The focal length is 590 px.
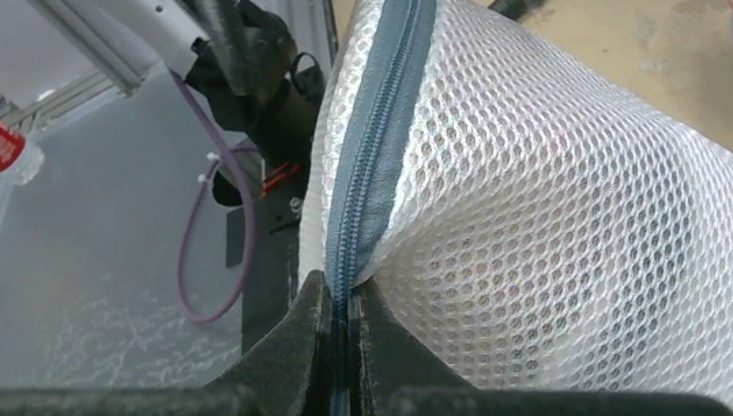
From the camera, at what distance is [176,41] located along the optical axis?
0.455 m

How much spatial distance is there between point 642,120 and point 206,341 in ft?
1.349

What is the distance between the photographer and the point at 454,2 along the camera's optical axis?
0.499 ft

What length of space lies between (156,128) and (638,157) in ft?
2.172

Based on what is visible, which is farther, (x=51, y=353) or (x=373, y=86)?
(x=51, y=353)

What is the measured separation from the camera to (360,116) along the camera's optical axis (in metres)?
0.129

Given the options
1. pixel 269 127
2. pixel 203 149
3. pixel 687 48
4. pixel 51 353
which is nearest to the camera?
pixel 687 48

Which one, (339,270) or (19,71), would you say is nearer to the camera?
(339,270)

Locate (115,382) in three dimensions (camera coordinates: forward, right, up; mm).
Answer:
(515, -225, -156)

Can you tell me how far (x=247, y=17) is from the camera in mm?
467

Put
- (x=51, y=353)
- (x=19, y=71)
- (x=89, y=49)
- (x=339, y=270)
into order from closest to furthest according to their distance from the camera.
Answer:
(x=339, y=270), (x=51, y=353), (x=89, y=49), (x=19, y=71)

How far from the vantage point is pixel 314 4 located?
723mm

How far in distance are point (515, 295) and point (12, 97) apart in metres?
1.158

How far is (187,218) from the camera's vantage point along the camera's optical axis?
597mm

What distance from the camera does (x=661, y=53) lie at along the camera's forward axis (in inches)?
17.90

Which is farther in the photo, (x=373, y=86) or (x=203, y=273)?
(x=203, y=273)

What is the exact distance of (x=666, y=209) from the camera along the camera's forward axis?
0.161 metres

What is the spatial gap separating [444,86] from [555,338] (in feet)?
0.224

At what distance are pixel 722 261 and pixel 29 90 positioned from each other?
3.778 ft

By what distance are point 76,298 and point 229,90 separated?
307mm

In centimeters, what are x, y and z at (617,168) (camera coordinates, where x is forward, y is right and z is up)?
(15.4, 6.4, 1.0)

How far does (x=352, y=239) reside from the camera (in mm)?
123

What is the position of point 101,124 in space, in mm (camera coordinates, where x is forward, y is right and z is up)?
(803, -366, 114)
